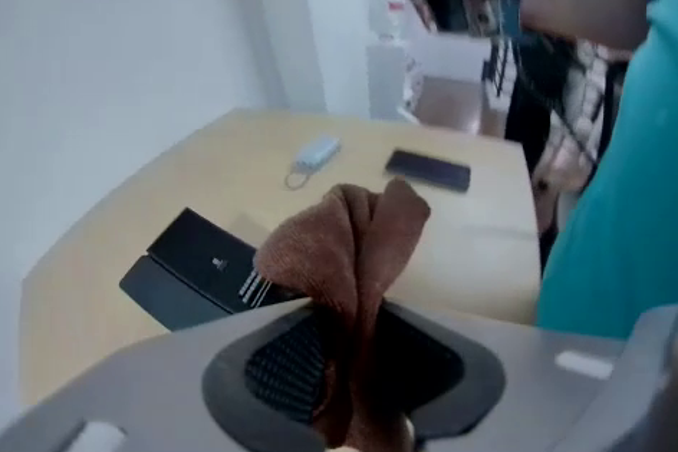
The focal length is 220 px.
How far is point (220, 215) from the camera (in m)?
0.343
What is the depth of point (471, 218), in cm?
27.2
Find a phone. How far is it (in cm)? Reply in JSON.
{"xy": [453, 175], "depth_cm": 33.2}
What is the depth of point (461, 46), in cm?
339.3
